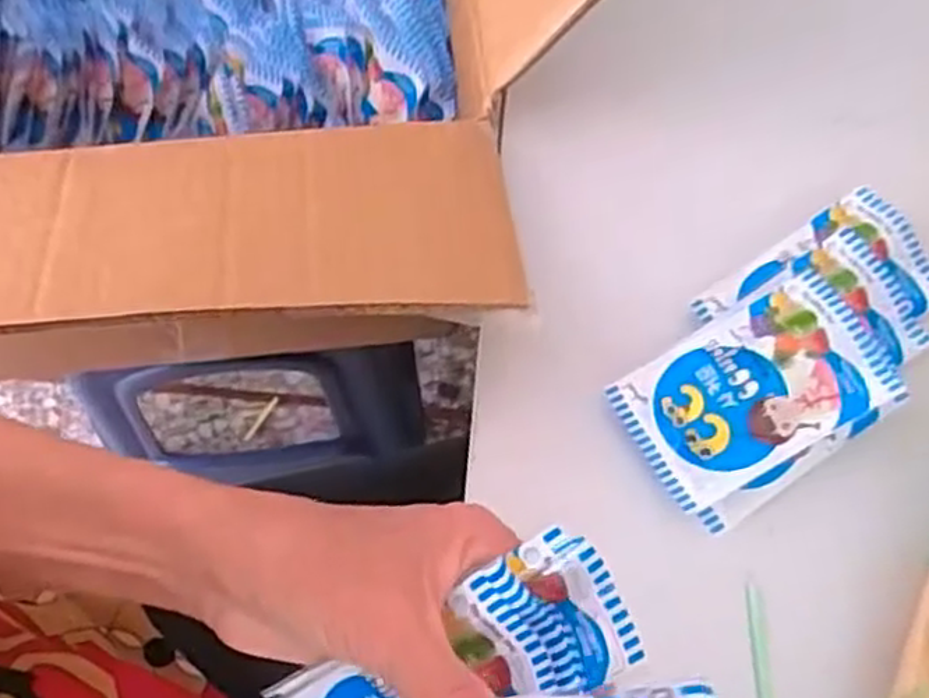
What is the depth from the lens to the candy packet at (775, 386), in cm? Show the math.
Edges: (650, 469), (859, 319)
Physical size across the line of sight ≈ 10.9 cm
Apparent size = √((859 − 650)² + (469 − 319)²) = 257 px
Focal length ≈ 920 px
Depth = focal length × physical size ÷ apparent size = 920 × 10.9 ÷ 257 = 39.0 cm
